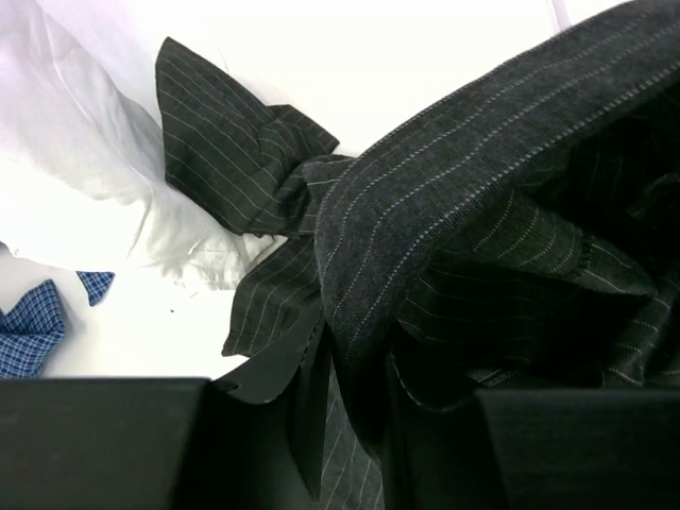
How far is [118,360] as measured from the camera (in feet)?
1.144

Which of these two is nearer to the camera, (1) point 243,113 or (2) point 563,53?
(2) point 563,53

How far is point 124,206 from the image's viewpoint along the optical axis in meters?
0.213

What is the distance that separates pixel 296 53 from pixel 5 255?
12.61 inches

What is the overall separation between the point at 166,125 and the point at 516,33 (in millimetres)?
285

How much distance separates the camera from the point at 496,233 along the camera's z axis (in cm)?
15.1

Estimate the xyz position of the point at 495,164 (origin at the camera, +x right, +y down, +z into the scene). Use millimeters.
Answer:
(31, -19, 87)

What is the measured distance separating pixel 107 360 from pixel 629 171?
0.406m

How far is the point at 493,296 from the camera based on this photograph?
21.8 centimetres

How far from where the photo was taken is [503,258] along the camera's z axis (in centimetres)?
15.9

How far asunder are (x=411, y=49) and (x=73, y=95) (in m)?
0.255

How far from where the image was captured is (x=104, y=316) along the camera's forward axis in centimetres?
35.5

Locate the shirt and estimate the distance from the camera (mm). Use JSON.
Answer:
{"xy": [477, 192], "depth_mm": 86}

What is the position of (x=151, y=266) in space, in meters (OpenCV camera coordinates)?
(-0.117, 0.006, 0.248)

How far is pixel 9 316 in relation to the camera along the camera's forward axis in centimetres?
36.4

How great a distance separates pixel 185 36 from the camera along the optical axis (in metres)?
0.372

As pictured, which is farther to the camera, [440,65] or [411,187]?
[440,65]

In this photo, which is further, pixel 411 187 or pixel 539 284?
pixel 539 284
